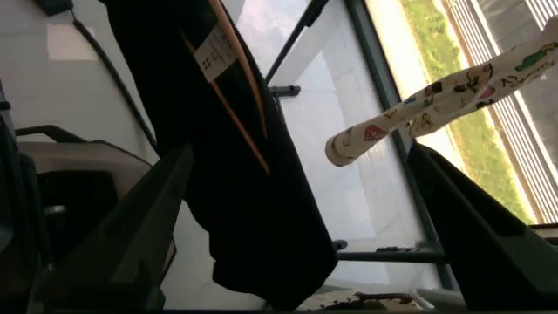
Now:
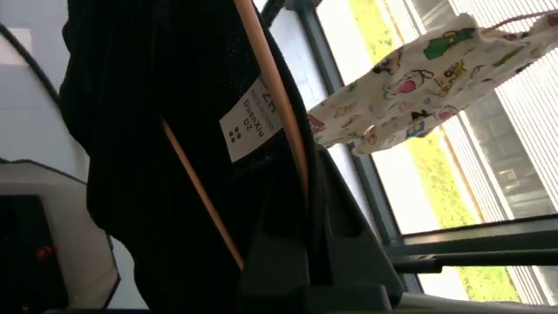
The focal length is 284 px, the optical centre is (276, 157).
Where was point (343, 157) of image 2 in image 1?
[387, 151]
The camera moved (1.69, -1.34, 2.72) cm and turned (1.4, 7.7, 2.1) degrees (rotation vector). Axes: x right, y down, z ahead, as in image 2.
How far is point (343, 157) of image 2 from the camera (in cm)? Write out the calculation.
Match in image 1: (387, 151)
Lens distortion: small
Corrected for the turn = (387, 151) rotated by (-1.4, -7.7, -2.1) degrees = (345, 155)
Disparity in x = 345 - 343 = 2 px, too small to triangulate
Estimated depth ≈ 158.5 cm
